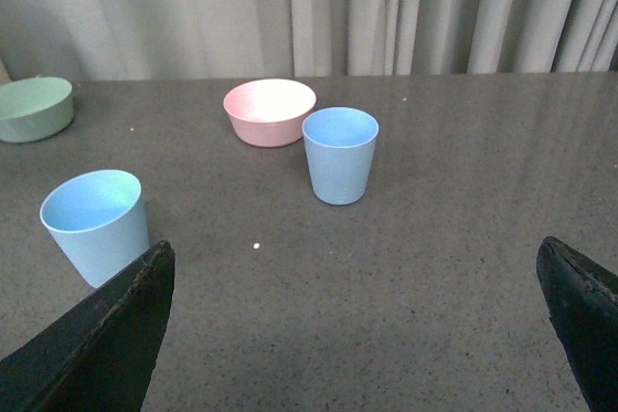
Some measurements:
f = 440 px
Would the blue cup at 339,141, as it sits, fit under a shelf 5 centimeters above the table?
no
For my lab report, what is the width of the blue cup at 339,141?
6.4 centimeters
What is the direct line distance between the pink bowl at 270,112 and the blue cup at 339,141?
18.0 centimeters
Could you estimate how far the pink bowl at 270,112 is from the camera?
62.9 centimeters
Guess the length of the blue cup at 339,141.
10.4 centimeters
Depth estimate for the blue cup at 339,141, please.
48.0 centimeters
